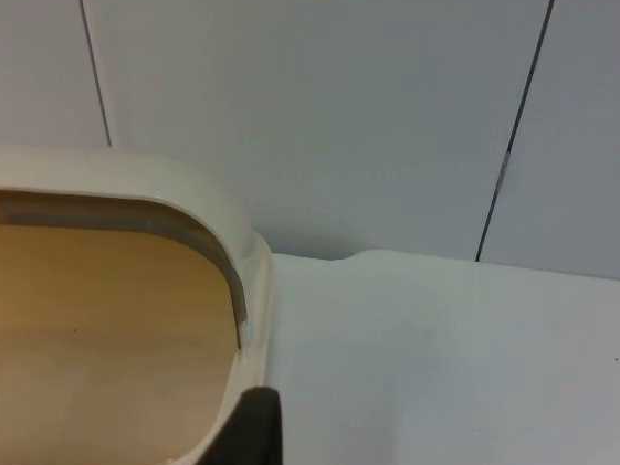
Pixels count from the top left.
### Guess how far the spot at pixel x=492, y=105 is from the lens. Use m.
Approx. 0.609 meters.

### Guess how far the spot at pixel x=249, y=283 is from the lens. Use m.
Approx. 0.449 meters.

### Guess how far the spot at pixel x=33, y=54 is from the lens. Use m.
Approx. 0.649 meters.

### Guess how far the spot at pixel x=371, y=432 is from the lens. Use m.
Approx. 0.562 meters.

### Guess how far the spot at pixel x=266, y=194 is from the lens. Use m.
Approx. 0.719 meters.

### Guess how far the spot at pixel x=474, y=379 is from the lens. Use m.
Approx. 0.610 meters.

